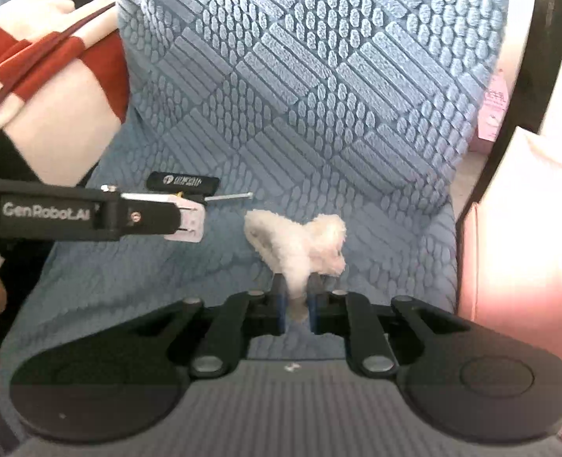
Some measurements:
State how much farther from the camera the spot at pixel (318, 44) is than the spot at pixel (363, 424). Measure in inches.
by 5.7 in
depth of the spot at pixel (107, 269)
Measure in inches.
Roughly 9.1 in.
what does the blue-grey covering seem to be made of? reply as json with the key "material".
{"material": "fabric"}
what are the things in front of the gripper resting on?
a quilted blue-grey cloth
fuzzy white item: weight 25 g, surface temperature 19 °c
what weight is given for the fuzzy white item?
its weight is given as 25 g.
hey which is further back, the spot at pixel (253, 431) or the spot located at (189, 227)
The spot located at (189, 227) is further away.
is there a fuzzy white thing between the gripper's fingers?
yes, there's a fuzzy white thing between them.
